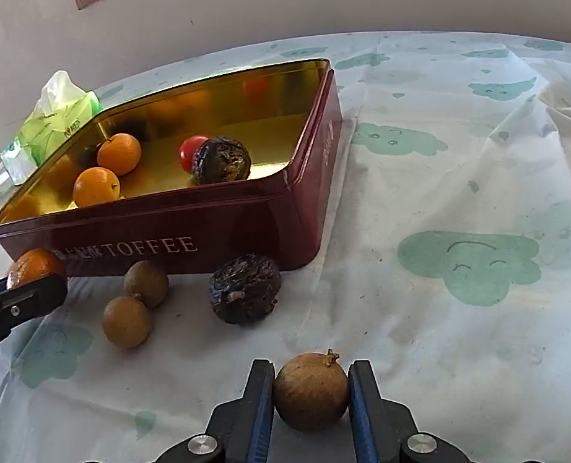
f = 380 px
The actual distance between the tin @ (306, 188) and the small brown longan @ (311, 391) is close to 94 millimeters.
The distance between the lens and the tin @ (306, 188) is 171 millimeters.
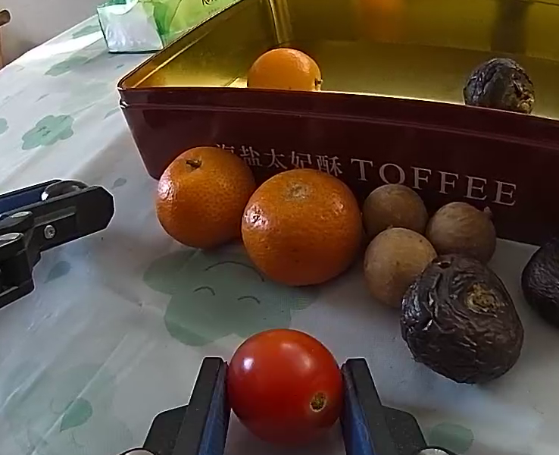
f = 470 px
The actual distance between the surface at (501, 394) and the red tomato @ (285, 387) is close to 64 millimeters.
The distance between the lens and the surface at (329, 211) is 146 millimeters.
